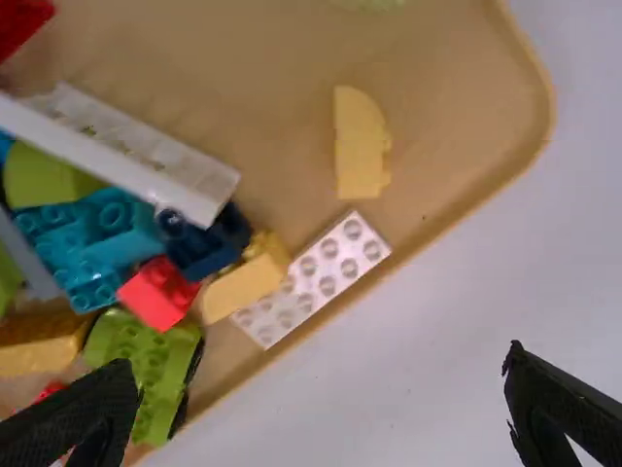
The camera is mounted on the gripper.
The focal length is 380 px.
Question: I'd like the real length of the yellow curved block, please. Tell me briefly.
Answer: Judging from the image, the yellow curved block is about 1.8 inches long.

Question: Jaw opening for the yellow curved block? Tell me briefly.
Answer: For the yellow curved block, the width is 1.0 inches.

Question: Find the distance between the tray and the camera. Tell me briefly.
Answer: Along the camera's viewing axis, the tray is 7.4 inches out.

